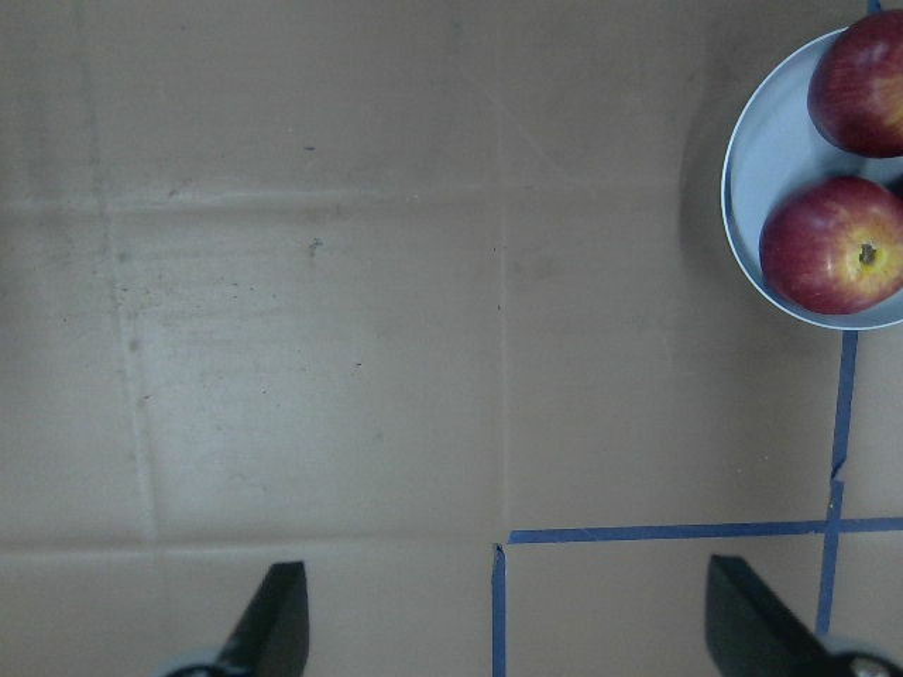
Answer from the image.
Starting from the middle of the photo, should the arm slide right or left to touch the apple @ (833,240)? right
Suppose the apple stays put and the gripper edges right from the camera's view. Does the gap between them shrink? yes
